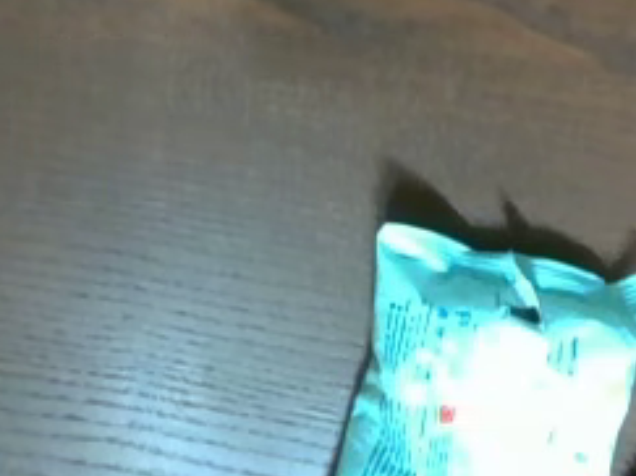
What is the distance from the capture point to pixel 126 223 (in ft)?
0.84

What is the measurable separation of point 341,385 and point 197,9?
121mm

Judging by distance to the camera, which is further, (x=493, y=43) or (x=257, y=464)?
(x=257, y=464)

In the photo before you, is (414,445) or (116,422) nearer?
(414,445)

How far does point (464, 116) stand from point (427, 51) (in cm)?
2.2

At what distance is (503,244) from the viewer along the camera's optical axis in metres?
0.26

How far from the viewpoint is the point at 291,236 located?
10.10 inches

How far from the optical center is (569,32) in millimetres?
246

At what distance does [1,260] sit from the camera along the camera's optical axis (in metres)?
0.26

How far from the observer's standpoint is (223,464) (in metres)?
0.27

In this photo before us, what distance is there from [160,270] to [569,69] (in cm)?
13.6

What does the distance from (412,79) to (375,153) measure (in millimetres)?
24

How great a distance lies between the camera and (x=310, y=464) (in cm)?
26.8

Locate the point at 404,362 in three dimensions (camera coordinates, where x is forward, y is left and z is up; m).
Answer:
(0.237, -0.024, -0.034)

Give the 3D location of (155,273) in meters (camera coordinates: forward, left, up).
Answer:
(0.259, 0.049, -0.010)

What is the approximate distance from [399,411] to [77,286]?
0.337 ft

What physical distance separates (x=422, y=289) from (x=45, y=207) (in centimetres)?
11.4

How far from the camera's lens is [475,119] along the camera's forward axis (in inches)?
9.85

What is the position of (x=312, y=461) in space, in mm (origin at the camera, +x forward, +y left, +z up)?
(267, 1, -68)

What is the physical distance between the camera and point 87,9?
0.25 meters

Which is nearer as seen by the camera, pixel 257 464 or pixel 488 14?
pixel 488 14
